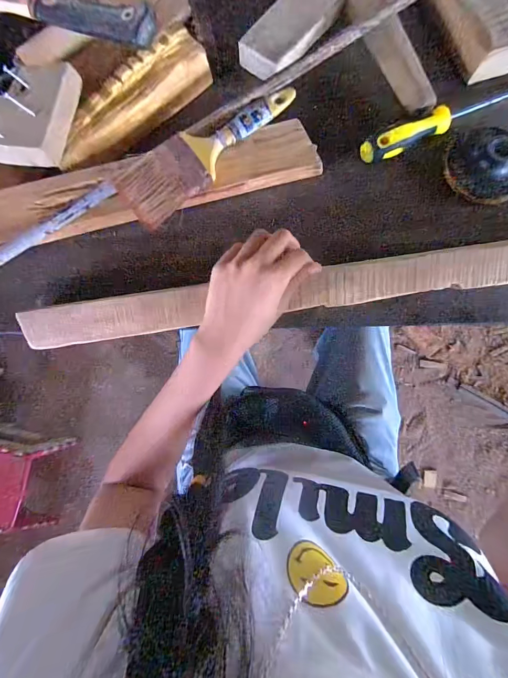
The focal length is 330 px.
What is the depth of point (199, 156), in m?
0.337
